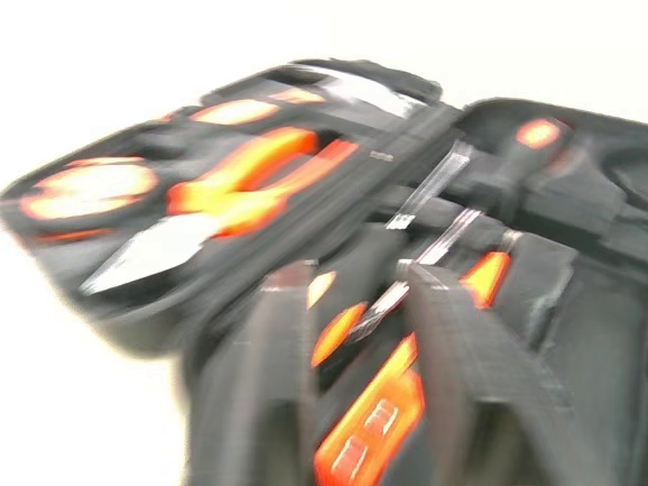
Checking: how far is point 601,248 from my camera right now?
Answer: Estimated at 17.5cm.
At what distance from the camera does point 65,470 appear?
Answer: About 12.9cm from the camera.
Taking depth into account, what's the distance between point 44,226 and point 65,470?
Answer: Around 10.3cm, point to point.
